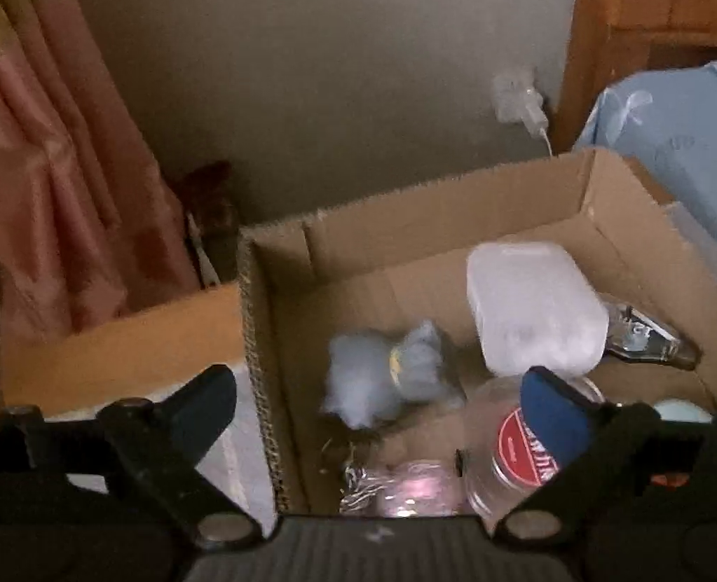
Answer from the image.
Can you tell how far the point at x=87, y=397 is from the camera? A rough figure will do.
Around 13 inches.
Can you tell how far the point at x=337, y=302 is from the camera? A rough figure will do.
Around 13 inches.
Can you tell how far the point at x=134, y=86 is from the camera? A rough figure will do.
Around 29 inches.
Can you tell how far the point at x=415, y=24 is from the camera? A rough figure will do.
Around 30 inches.
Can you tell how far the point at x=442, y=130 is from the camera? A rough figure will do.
Around 37 inches.
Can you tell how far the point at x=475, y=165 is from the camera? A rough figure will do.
Around 41 inches.
